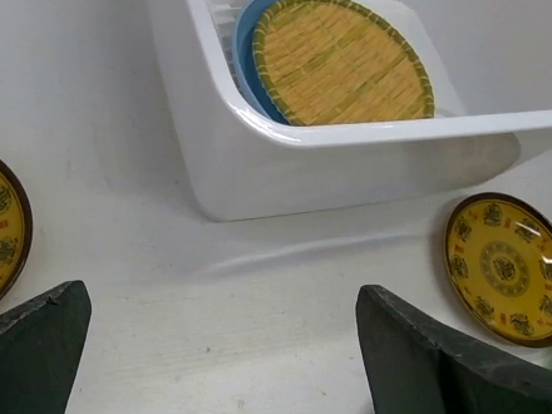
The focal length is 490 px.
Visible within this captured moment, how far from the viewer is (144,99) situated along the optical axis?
425 millimetres

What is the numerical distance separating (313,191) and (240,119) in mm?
116

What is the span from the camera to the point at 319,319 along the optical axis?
39.1cm

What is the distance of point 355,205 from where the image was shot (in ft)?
1.38

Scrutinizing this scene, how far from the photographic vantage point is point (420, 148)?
12.11 inches

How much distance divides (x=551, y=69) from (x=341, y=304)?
268mm

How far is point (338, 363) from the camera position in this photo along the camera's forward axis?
0.38 metres

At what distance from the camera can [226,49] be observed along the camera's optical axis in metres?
0.44

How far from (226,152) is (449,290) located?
0.27m

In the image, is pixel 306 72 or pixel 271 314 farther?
pixel 306 72

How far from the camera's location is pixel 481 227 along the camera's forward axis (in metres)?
0.48

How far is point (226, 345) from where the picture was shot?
356 millimetres

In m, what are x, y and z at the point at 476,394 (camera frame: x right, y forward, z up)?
(0.030, 0.075, -0.028)

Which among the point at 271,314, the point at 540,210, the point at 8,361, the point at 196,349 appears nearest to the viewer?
the point at 8,361

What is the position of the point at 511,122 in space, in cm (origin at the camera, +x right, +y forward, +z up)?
(13.8, 30.5, 5.0)

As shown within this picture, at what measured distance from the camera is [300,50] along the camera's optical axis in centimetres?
43.3

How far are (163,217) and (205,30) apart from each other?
0.17 meters

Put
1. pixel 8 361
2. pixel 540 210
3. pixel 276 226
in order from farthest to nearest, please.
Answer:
pixel 540 210 → pixel 276 226 → pixel 8 361

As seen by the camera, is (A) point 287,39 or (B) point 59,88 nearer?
(B) point 59,88

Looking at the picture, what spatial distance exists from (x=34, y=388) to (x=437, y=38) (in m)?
0.54

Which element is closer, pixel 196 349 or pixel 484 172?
pixel 196 349

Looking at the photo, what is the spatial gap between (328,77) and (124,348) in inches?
10.91

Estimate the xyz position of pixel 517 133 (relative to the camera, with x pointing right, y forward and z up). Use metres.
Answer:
(0.156, 0.335, 0.047)
